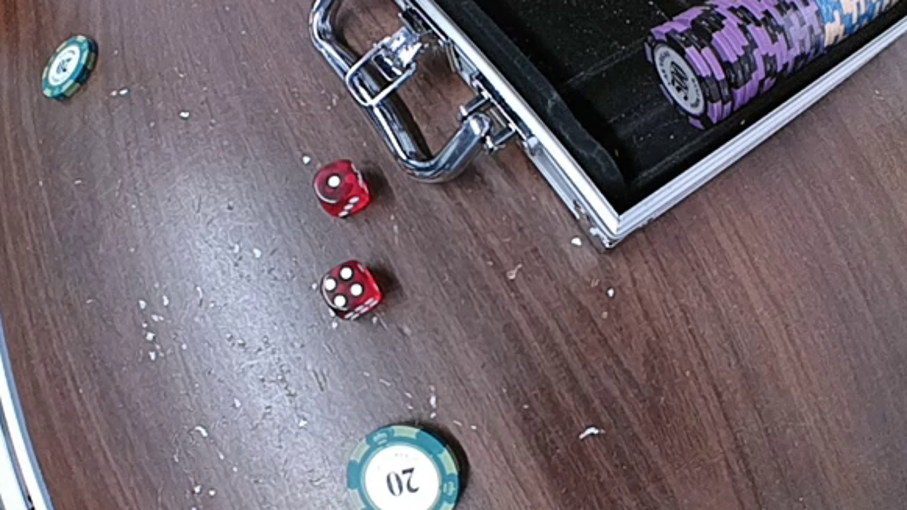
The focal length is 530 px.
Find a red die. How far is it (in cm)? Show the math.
Location: (350, 289)
Opposite edges: (336, 269), (365, 313)
Size in pixels = √((365 - 336)² + (313 - 269)²) = 53 px
Actual size ≈ 1.8 cm
Depth = focal length · actual size / size in pixels = 530 · 1.8 / 53 = 18.0 cm
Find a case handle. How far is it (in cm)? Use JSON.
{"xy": [373, 77], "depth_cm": 18.6}
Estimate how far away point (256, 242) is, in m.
0.200
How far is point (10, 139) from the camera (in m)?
0.234
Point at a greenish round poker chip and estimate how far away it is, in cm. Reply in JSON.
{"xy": [401, 468], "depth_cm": 17.6}
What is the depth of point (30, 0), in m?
0.252
